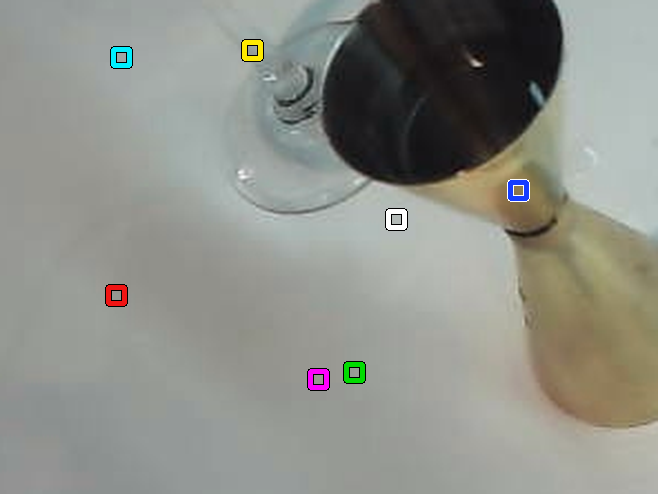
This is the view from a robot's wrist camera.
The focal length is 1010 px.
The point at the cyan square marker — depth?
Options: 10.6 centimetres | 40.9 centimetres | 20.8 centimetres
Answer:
40.9 centimetres
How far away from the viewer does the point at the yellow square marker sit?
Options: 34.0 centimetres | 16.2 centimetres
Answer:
34.0 centimetres
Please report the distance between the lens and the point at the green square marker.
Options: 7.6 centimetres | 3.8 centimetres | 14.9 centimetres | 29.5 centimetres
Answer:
29.5 centimetres
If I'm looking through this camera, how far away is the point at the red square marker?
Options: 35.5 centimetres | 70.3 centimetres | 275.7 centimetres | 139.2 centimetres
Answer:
35.5 centimetres
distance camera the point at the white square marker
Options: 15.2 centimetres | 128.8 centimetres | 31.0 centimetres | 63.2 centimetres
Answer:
31.0 centimetres
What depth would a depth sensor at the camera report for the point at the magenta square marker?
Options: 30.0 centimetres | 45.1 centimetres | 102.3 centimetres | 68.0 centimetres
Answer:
30.0 centimetres
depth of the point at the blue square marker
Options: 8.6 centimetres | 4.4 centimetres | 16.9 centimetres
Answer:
16.9 centimetres
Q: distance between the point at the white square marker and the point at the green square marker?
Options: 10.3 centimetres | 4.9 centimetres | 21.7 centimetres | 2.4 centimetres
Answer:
4.9 centimetres
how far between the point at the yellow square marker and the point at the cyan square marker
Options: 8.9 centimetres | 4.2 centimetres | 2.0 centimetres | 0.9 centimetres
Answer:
8.9 centimetres
